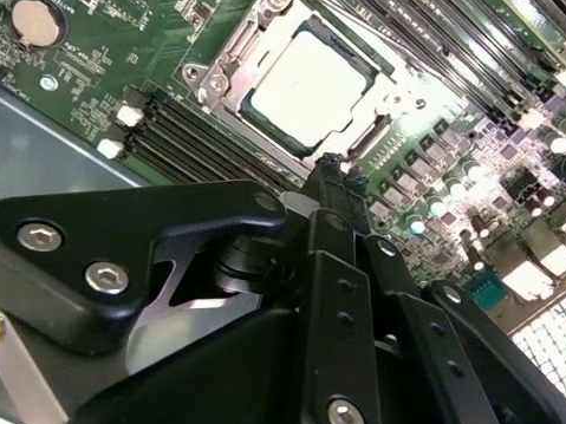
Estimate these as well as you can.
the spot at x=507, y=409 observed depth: 93 mm.
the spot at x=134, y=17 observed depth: 211 mm.
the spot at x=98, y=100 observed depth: 231 mm.
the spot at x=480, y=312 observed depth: 113 mm.
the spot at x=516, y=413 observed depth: 92 mm.
